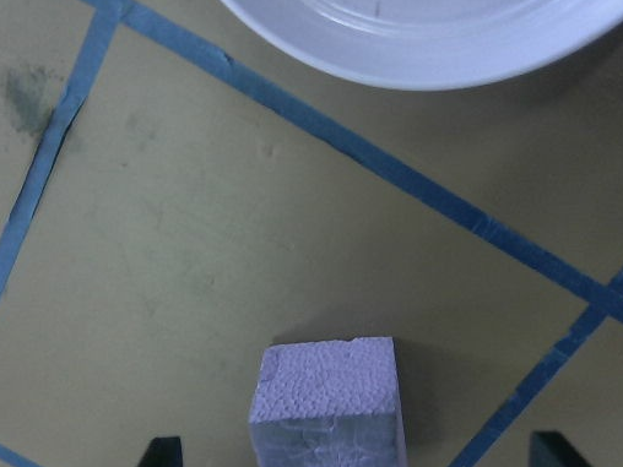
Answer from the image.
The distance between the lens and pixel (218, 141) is 238 millimetres.
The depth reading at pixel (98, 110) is 239 millimetres.
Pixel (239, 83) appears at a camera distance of 230 millimetres.
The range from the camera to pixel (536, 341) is 251 millimetres.
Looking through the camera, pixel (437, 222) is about 239 millimetres away.
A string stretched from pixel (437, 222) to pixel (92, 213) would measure 152 millimetres.
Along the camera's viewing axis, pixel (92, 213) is 254 millimetres out.
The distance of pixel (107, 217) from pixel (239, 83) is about 85 millimetres.
